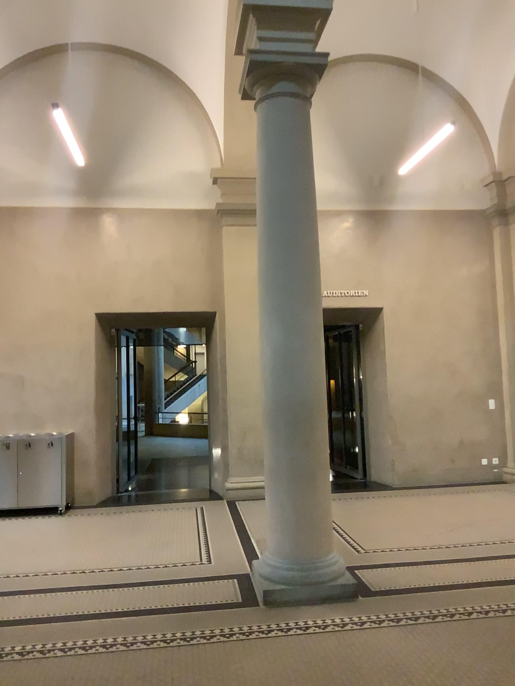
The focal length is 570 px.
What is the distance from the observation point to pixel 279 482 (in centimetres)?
442

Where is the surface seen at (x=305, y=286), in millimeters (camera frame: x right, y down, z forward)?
(388, -383, 4469)

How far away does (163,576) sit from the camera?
4.61 meters

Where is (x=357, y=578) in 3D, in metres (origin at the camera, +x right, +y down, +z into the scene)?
(0.79, 1.92, 4.48)

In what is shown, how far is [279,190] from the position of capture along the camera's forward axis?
180 inches

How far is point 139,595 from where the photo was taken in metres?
4.24

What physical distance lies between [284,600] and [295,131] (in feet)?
11.8

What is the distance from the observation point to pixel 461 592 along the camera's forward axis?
164 inches

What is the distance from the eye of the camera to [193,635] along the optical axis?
3.61 metres

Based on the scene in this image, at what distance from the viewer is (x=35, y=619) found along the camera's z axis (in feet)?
12.5

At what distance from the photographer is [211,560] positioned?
499 centimetres

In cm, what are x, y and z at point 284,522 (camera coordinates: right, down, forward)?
(21, 143, 436)

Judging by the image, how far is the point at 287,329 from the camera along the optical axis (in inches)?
175

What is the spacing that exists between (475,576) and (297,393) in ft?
6.56
